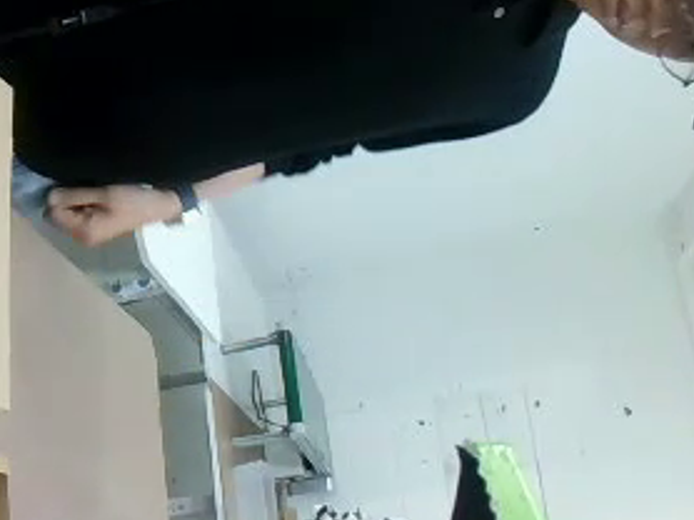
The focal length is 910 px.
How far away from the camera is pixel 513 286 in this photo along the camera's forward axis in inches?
166.25

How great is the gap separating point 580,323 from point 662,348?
1.327 feet

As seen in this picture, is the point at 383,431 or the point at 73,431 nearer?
the point at 73,431

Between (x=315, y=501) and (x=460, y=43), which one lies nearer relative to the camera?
(x=460, y=43)

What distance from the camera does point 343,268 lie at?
4.383m

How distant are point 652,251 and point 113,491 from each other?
11.986 ft

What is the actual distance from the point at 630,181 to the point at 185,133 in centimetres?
348.0

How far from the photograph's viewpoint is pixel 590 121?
3666 mm

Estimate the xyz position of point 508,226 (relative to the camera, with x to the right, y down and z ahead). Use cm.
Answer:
(76.0, -15.4, 421.7)

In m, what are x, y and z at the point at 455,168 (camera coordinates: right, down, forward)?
(0.473, -0.387, 3.875)

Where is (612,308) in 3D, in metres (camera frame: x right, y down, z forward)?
(1.243, 0.228, 4.104)

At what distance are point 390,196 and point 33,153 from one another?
3136mm

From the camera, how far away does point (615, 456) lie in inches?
149.52

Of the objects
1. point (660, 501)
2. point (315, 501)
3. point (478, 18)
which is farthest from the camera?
point (660, 501)

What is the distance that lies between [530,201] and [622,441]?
1.145 meters

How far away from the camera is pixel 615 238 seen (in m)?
4.265

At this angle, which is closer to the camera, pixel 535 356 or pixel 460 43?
pixel 460 43

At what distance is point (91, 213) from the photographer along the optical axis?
3.151ft

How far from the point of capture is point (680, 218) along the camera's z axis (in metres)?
4.270

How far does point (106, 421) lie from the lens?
1030mm

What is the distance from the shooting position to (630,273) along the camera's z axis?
13.670 feet

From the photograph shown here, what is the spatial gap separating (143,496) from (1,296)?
2.093ft

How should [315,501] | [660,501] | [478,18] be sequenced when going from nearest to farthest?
[478,18] < [315,501] < [660,501]
